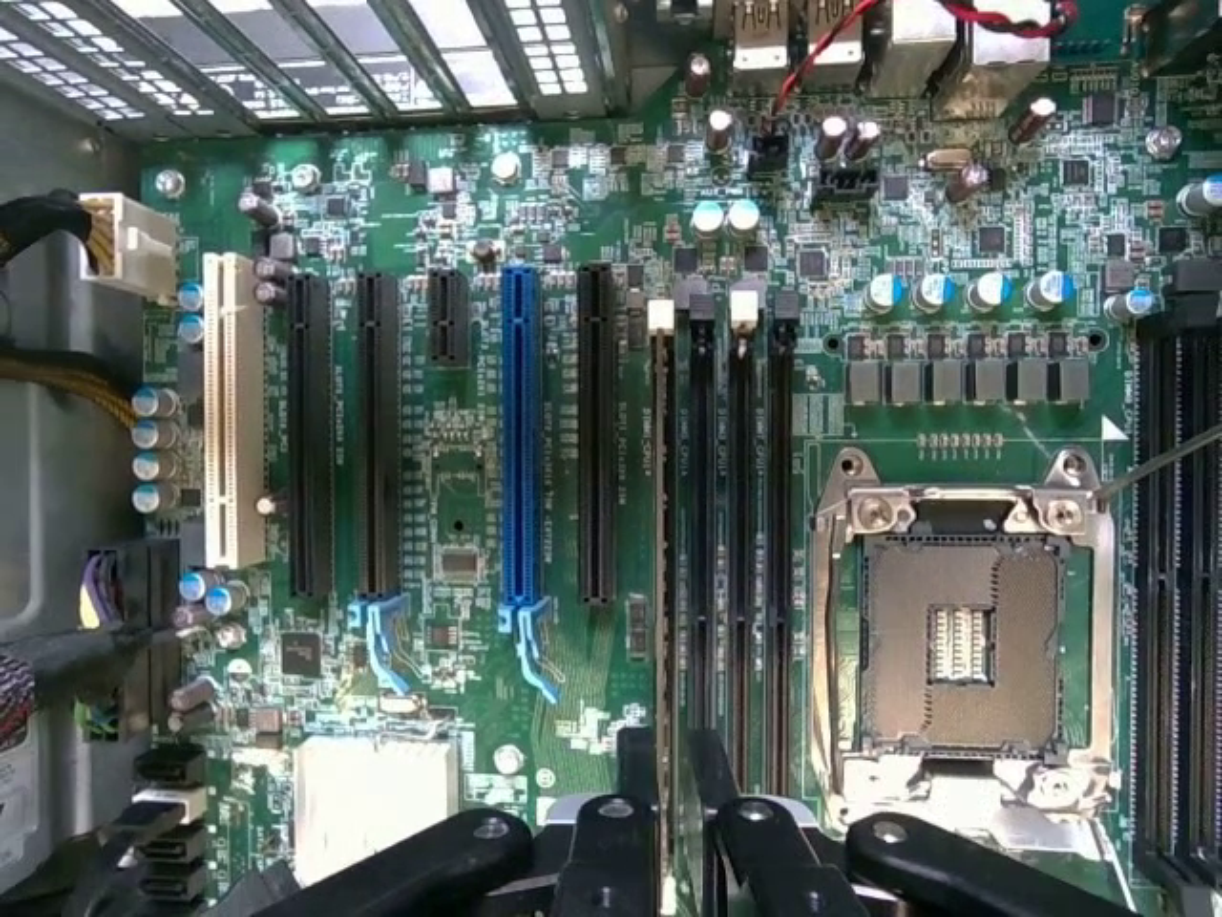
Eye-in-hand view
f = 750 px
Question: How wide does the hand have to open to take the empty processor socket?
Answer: It measures about 1.9 in.

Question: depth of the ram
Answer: Roughly 7.5 in.

